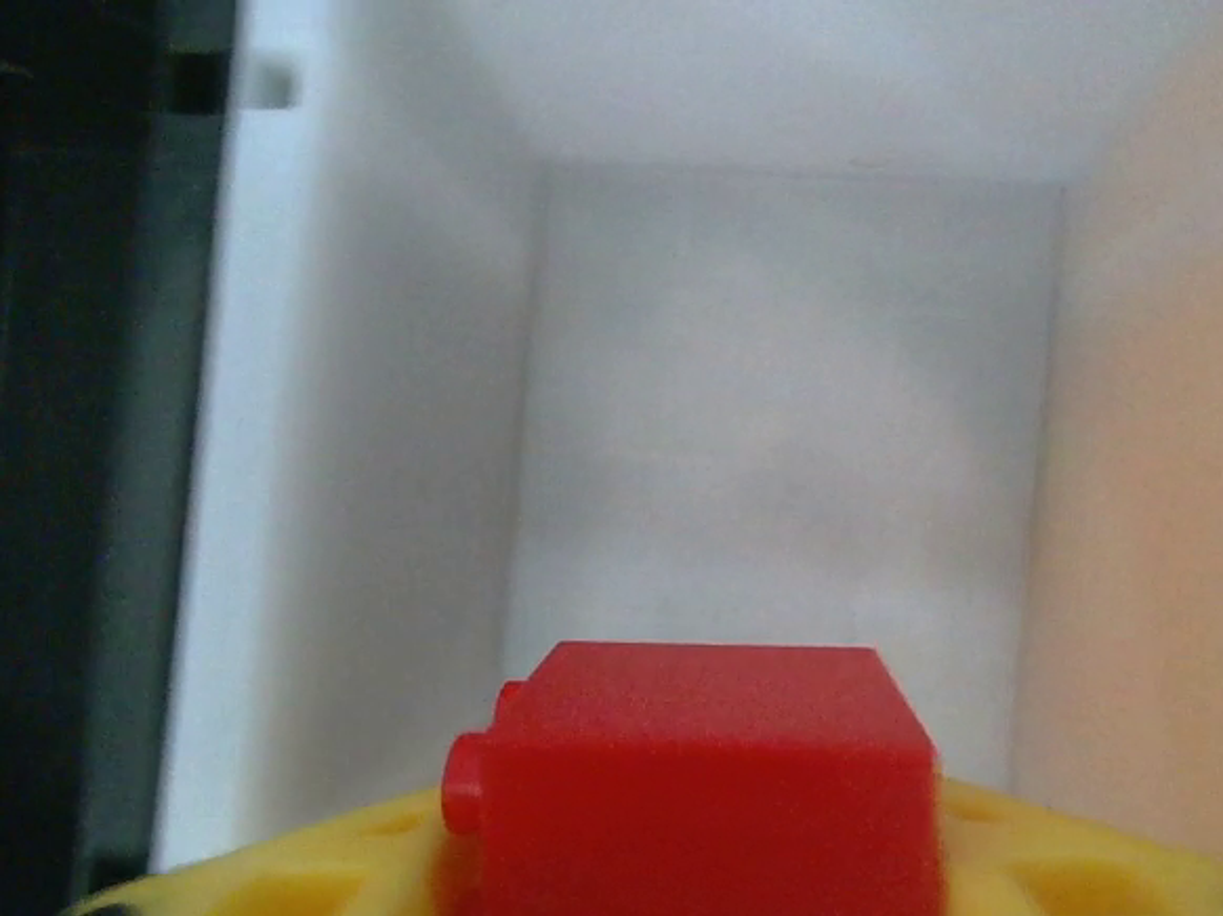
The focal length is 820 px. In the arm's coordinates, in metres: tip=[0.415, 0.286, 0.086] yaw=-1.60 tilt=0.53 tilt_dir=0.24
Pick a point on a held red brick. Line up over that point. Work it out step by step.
Held red brick: pixel (692, 830)
Spot straight below the gripper: (684, 815)
Offset right in the picture ≈ 0.005 m
Offset up in the picture ≈ 0.007 m
Picture right, in the arm's axes = (cos(yaw), sin(yaw)) = (cos(-1.60), sin(-1.60)) = (-0.029, -1.000)
Picture up, in the arm's axes = (-sin(yaw), cos(yaw)) = (1.000, -0.029)
Move = offset right × picture right + offset up × picture up = 0.005 × (-0.029, -1.000) + 0.007 × (1.000, -0.029) = (0.007, -0.005) m
New position = tip + move = (0.415, 0.286) + (0.007, -0.005) = (0.422, 0.281) m
Length of the move = √(0.007² + (-0.005)²) = 0.009 m
Lined up already (within 0.02 m)? 0.009 < 0.02, so yes
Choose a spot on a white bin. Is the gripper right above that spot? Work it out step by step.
White bin: pixel (778, 419)
Spot straight below the gripper: (684, 815)
Offset right in the picture ≈ 0.010 m
Offset up in the picture ≈ 0.055 m
Picture right, in the arm's axes = (cos(yaw), sin(yaw)) = (cos(-1.60), sin(-1.60)) = (-0.029, -1.000)
Picture up, in the arm's axes = (-sin(yaw), cos(yaw)) = (1.000, -0.029)
Move = offset right × picture right + offset up × picture up = 0.010 × (-0.029, -1.000) + 0.055 × (1.000, -0.029) = (0.055, -0.012) m
New position = tip + move = (0.415, 0.286) + (0.055, -0.012) = (0.470, 0.274) m
Length of the move = √(0.055² + (-0.012)²) = 0.056 m
Lined up (within 0.02 m)? 0.056 ≥ 0.02, so no
